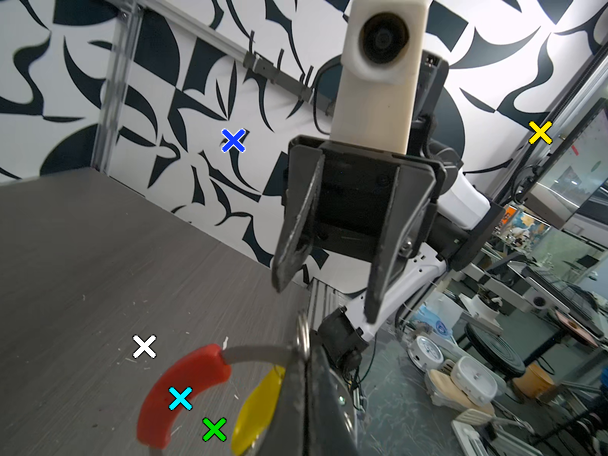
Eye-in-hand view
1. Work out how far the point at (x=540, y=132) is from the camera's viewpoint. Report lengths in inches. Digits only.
22.7
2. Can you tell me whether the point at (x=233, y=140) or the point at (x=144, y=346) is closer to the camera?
point at (x=144, y=346)
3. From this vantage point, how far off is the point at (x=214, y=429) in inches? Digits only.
14.9
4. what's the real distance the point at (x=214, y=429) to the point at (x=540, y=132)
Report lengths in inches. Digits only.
33.5
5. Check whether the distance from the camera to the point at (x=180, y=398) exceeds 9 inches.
No.
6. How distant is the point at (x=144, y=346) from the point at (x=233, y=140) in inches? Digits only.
19.8
